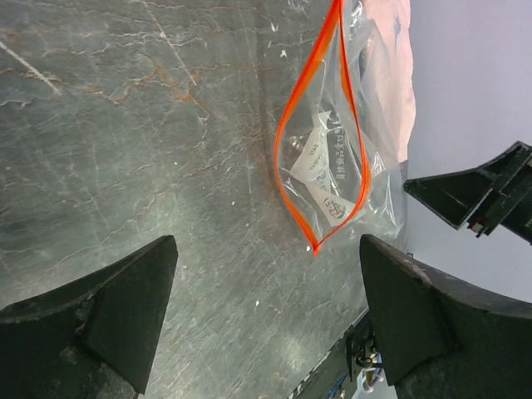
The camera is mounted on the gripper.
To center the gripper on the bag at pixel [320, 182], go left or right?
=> It's right for the bag at pixel [320, 182].
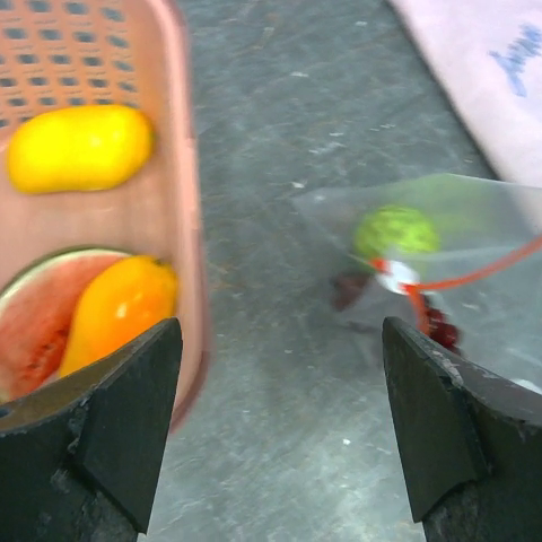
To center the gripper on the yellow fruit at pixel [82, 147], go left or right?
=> It's left for the yellow fruit at pixel [82, 147].
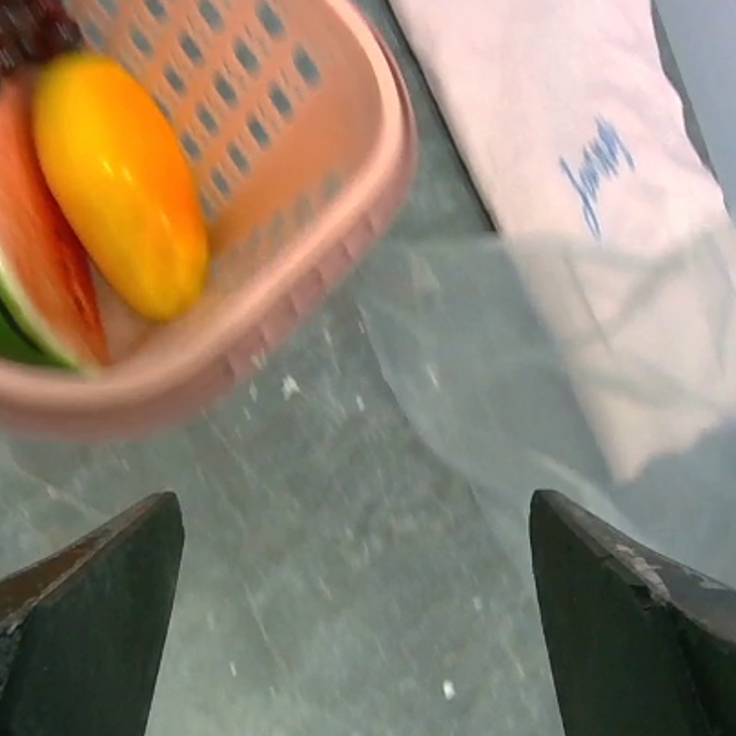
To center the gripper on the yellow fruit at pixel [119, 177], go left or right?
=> It's left for the yellow fruit at pixel [119, 177].
